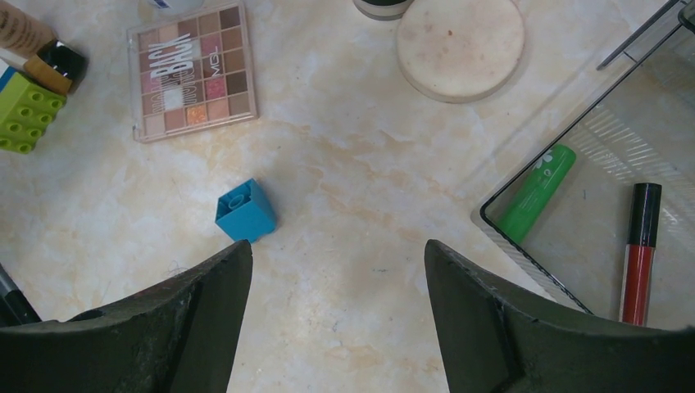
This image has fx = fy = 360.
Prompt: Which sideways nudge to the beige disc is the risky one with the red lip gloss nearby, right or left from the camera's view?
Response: right

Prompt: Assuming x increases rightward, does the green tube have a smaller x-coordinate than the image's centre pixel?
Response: no

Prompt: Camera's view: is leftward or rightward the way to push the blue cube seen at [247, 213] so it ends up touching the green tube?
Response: rightward

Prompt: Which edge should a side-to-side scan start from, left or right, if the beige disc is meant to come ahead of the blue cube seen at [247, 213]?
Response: right

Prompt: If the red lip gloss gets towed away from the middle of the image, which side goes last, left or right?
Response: left

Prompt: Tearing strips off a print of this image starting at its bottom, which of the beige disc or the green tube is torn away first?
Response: the green tube

